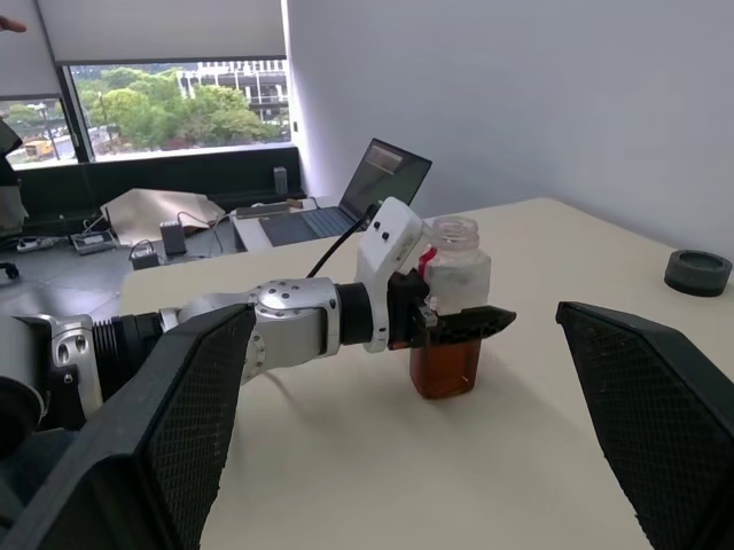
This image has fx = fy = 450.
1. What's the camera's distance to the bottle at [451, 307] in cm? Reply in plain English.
The bottle at [451, 307] sits about 34.1 centimetres away.
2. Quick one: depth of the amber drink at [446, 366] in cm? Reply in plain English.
Approximately 36.3 centimetres.
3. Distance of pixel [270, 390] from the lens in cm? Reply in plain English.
It's 39.7 centimetres away.
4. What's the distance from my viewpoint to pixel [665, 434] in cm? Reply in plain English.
6.8 centimetres, roughly.
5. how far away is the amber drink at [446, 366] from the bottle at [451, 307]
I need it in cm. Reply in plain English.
My estimate is 5.4 centimetres.
